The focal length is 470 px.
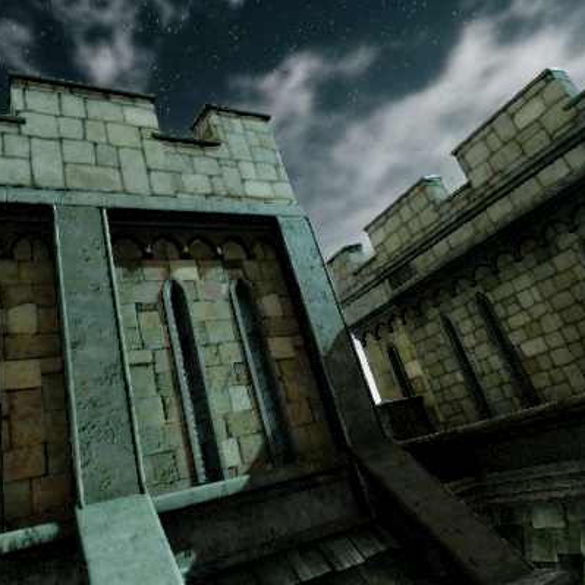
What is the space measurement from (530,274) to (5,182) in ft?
29.7

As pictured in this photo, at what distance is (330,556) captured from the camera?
5.08 m

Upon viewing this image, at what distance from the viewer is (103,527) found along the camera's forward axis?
399 cm

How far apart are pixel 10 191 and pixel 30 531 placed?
3.61 metres

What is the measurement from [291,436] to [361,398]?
113 centimetres

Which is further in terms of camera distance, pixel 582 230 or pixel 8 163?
pixel 582 230

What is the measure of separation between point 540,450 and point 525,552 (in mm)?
1182

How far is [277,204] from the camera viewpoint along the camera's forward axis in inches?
284

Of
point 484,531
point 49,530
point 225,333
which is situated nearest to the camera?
point 49,530

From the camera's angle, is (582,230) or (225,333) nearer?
(225,333)

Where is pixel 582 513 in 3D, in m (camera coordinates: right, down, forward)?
(2.96, 2.30, 5.44)

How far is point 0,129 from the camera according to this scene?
17.6 ft

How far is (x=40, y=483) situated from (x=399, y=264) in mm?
9350

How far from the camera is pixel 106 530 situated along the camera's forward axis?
156 inches

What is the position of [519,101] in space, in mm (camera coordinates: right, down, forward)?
(4157, -3578, 9360)

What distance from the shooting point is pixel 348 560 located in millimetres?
5087

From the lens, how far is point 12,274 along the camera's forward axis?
489cm

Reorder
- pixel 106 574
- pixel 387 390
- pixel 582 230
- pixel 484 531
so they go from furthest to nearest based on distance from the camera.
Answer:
pixel 387 390 > pixel 582 230 > pixel 484 531 > pixel 106 574

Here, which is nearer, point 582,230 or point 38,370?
point 38,370

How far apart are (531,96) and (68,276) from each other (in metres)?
8.72

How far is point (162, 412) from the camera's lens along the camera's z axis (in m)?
5.13

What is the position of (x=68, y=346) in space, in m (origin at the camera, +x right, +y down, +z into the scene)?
(-2.35, 0.57, 4.63)

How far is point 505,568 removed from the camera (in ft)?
15.6
